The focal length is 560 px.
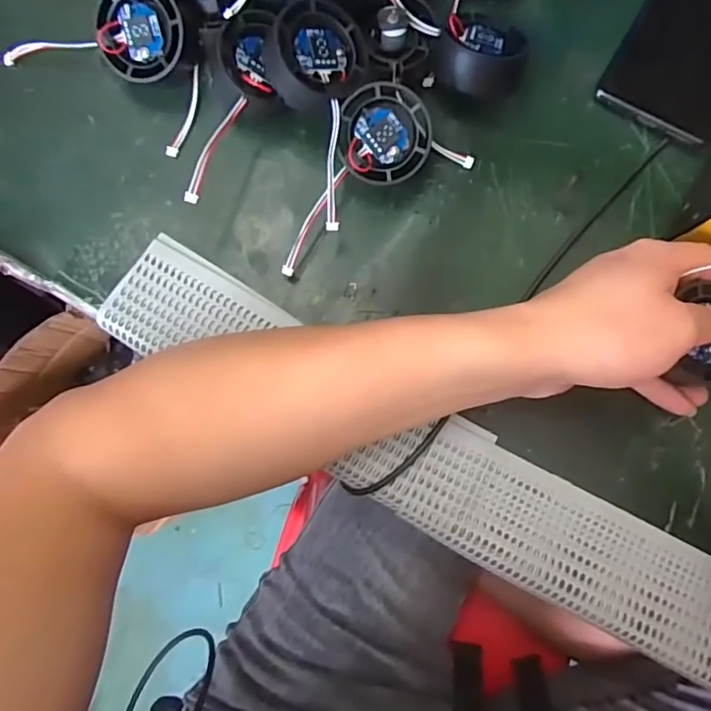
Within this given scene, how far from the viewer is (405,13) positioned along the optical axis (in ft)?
1.028

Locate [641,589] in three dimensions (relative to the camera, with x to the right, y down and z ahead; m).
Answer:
(0.154, 0.125, 0.300)

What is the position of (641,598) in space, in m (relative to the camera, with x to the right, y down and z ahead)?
(0.153, 0.129, 0.300)

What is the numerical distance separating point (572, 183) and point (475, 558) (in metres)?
0.225

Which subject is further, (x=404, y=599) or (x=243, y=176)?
(x=404, y=599)

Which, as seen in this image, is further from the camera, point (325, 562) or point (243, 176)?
point (325, 562)

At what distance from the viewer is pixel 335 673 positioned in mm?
432

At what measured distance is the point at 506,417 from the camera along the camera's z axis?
0.310m

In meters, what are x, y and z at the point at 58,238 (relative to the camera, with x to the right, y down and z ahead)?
(-0.172, -0.068, 0.325)

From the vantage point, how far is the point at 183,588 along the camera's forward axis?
1059mm

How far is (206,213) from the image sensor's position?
0.327 meters

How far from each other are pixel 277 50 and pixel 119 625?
1075mm

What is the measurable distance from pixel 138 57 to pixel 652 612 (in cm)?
41.9

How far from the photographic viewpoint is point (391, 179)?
0.311 m

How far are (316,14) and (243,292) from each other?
155mm

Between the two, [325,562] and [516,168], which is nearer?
[516,168]

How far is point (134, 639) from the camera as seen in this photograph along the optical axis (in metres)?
1.044

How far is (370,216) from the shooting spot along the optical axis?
327 mm

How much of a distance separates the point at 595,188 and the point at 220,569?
964 millimetres

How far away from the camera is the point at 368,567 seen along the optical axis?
433 mm

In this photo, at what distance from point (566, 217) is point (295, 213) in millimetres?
162
